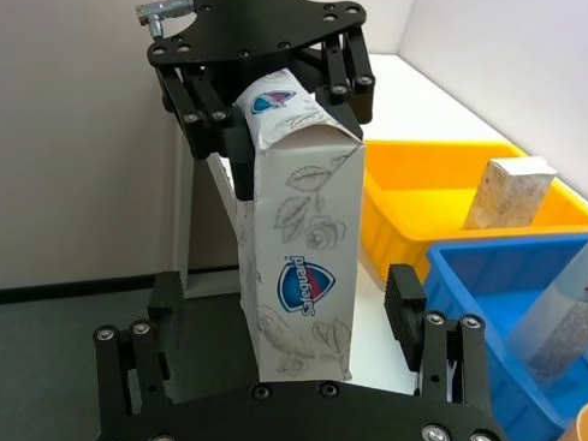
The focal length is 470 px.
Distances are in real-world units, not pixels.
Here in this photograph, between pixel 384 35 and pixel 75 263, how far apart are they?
3.121 ft

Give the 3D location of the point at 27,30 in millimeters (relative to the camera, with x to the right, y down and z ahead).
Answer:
(-493, -352, 848)

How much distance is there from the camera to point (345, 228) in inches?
5.90

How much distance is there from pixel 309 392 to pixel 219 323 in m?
1.22

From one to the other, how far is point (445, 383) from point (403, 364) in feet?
0.98

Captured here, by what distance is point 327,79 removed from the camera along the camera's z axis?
0.19 meters

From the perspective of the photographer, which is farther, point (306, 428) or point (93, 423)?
point (93, 423)

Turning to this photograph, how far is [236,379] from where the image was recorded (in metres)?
1.16

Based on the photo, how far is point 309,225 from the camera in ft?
0.48

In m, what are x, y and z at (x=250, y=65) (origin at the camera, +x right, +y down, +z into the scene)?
(-0.017, -0.062, 0.189)

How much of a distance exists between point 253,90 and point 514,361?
0.29 m

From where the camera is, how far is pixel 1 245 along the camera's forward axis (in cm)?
111.2

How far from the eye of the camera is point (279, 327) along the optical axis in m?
0.16

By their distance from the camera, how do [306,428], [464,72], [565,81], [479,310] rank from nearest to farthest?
1. [306,428]
2. [479,310]
3. [565,81]
4. [464,72]

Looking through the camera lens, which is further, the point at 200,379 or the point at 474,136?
the point at 200,379

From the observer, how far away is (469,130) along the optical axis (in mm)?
834

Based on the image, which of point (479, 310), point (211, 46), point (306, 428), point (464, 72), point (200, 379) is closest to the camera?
point (306, 428)

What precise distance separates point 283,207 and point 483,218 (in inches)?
17.62

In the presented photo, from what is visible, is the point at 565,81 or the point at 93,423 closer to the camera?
the point at 565,81

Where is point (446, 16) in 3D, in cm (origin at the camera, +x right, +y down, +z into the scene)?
(29.4, -39.5, 93.5)

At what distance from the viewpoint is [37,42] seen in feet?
2.84

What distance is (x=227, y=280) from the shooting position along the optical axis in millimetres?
1399

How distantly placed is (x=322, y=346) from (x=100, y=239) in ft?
3.75
